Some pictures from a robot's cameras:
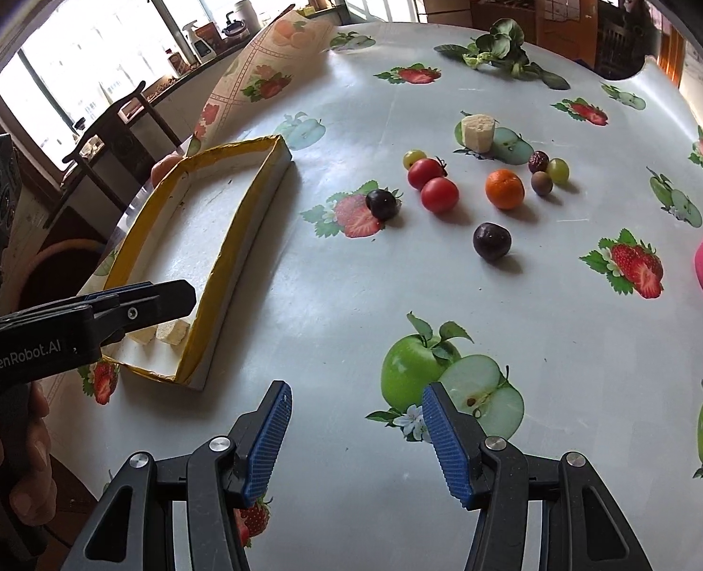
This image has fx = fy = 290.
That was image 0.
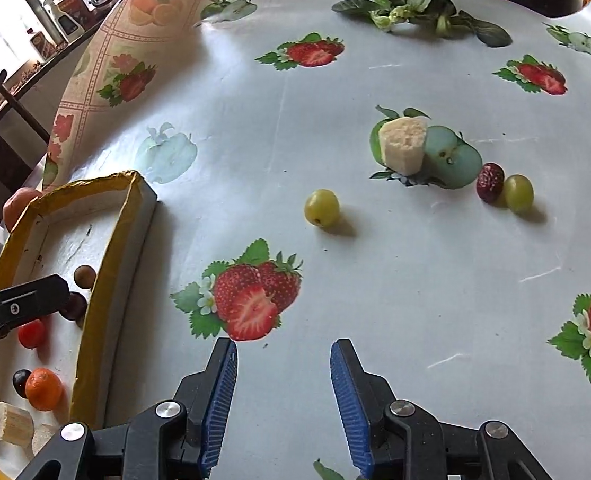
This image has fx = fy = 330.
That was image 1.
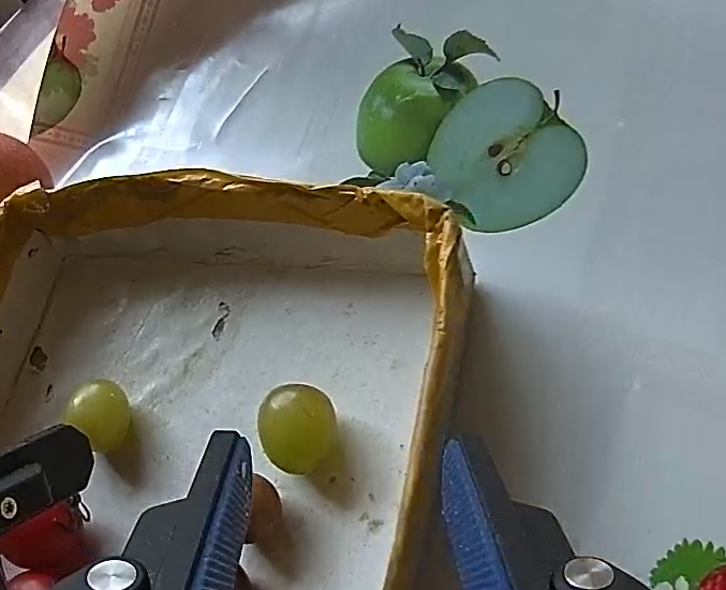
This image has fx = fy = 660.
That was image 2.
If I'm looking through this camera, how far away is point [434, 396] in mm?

Approximately 158 mm.

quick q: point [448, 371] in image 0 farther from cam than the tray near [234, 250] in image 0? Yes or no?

No.

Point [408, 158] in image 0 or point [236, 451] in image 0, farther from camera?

Point [408, 158] in image 0.

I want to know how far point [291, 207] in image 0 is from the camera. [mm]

Approximately 289 mm.

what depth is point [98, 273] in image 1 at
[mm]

Approximately 199 mm.

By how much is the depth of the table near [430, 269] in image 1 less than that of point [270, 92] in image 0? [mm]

231 mm.

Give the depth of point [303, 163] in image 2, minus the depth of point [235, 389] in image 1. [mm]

81 mm.

